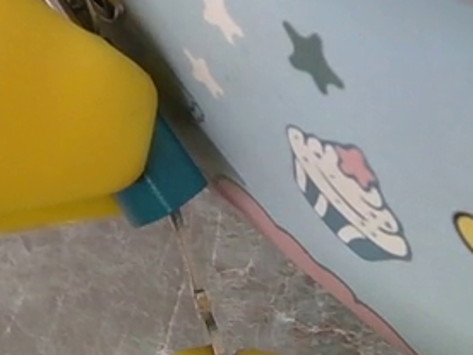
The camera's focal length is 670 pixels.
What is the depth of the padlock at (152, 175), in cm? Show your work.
Actual size ≈ 1.1 cm
Edges: (119, 199), (187, 152)
Size in pixels = sqrt((187 - 119)^2 + (199 - 152)^2) = 83 px
Depth = focal length * actual size / size in pixels = 670 * 1.1 / 83 = 8.9 cm
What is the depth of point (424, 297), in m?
0.067
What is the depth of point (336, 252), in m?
0.079
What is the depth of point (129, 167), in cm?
8.4
